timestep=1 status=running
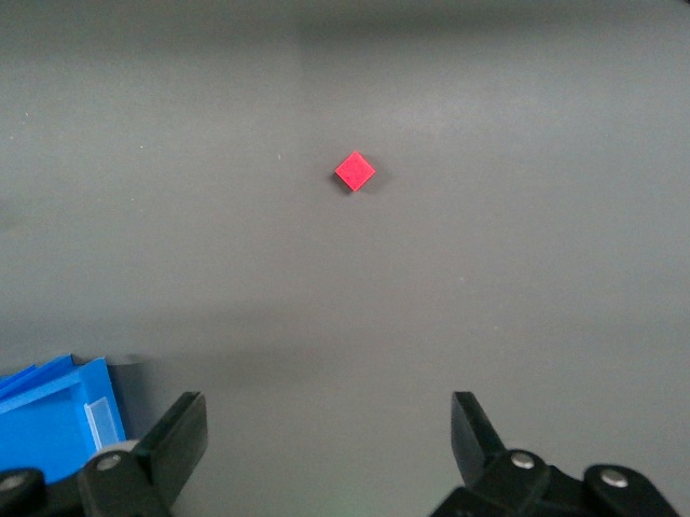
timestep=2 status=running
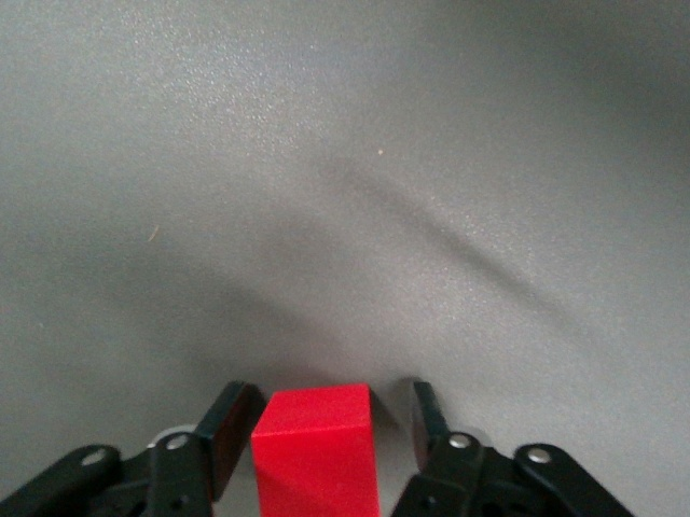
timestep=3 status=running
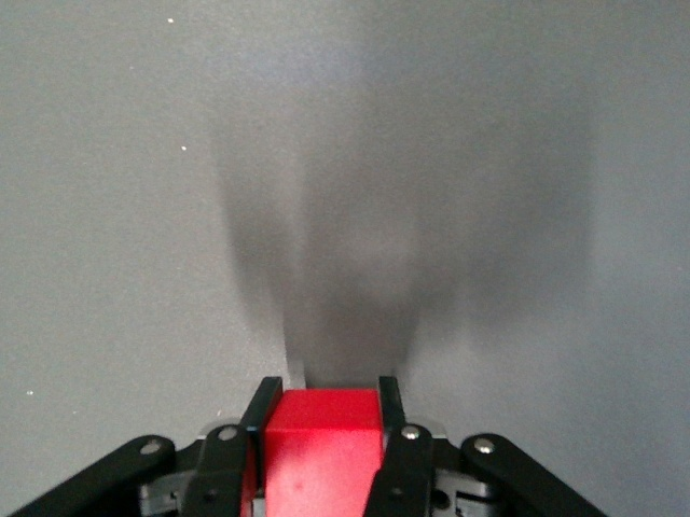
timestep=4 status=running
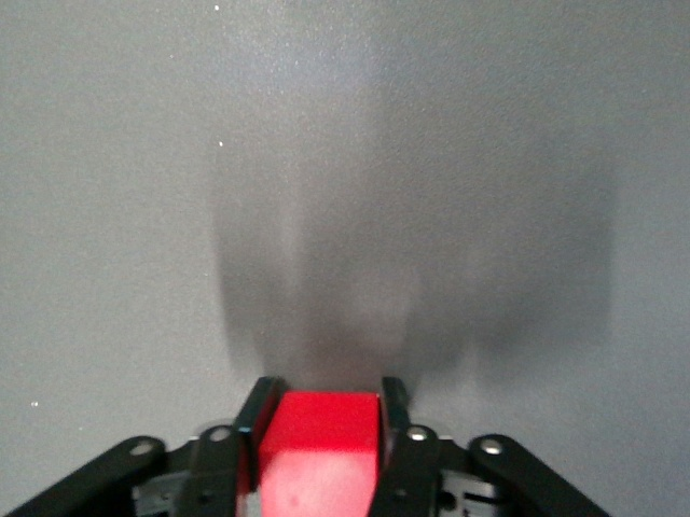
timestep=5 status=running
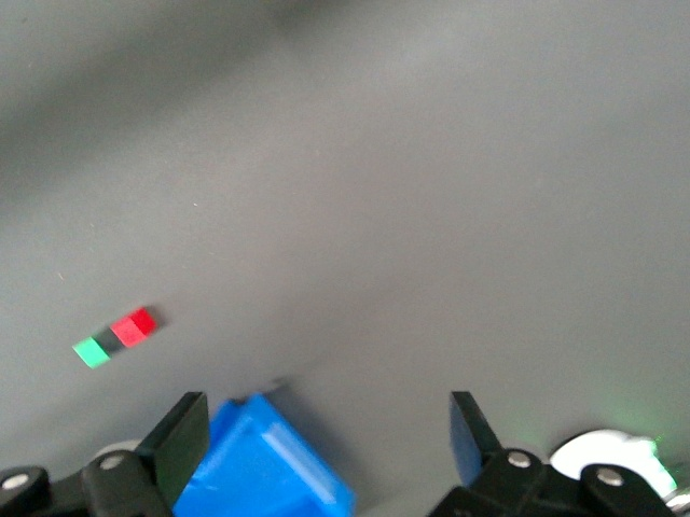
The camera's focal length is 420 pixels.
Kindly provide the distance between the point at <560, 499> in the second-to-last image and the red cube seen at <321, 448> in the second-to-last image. approx 6.2 centimetres
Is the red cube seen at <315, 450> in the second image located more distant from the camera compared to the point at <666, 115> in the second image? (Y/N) N
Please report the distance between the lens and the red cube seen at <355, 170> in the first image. About 52.3 centimetres.
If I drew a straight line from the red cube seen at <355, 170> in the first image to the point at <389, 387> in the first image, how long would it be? They're about 30.9 centimetres apart.
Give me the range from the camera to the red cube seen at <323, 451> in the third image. Estimated at 12.1 centimetres.
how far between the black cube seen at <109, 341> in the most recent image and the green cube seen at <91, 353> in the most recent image Roughly 3.5 centimetres.
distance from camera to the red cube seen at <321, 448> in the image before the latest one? It's 12.0 centimetres away.
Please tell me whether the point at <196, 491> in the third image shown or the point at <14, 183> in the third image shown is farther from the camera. I'd go with the point at <14, 183> in the third image shown.
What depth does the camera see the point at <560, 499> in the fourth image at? 8.9 centimetres, roughly.
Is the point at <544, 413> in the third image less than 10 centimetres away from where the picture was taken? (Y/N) N
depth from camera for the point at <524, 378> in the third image It's 17.4 centimetres away.
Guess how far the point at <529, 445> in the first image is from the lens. Depth: 61.7 centimetres.
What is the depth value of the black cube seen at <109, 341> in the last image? 62.0 centimetres from the camera.
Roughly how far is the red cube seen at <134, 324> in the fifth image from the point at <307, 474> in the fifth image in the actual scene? It's about 32.9 centimetres.
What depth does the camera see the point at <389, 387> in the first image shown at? Somewhere near 59.9 centimetres.
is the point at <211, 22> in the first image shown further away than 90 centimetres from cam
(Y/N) N
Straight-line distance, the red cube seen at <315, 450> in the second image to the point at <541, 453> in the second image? Around 6.0 centimetres, point to point.
